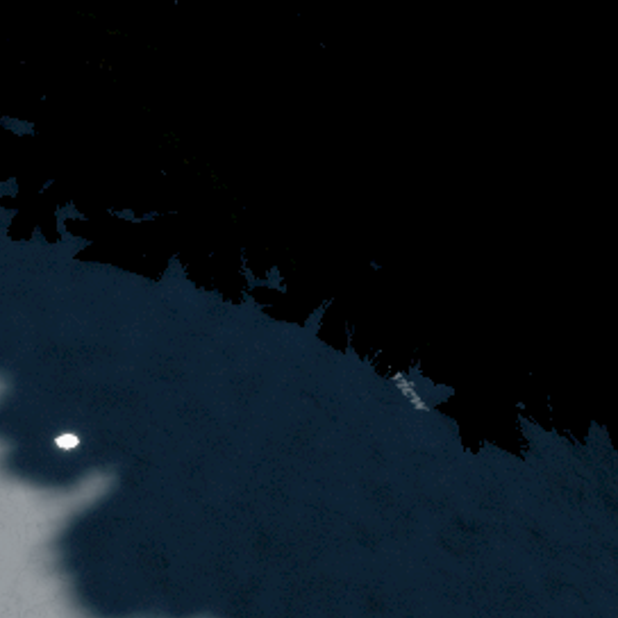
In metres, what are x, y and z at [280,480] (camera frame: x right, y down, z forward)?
(-0.14, 0.93, 3.87)

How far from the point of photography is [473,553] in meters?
3.79

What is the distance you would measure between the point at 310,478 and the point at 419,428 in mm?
928

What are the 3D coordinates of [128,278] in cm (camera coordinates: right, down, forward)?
(-106, -12, 494)

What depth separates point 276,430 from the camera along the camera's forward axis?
4177mm

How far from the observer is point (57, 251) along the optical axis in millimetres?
4963

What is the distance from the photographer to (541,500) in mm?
4310

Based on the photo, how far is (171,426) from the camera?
3992mm

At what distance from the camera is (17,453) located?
3.59 meters

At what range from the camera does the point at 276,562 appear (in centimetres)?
343

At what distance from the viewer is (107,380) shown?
4.14 metres

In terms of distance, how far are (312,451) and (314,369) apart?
0.75m

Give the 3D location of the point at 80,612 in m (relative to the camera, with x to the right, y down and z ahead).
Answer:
(-0.92, 1.25, 2.99)

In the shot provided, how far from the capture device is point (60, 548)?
10.6ft

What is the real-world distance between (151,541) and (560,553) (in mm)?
2296
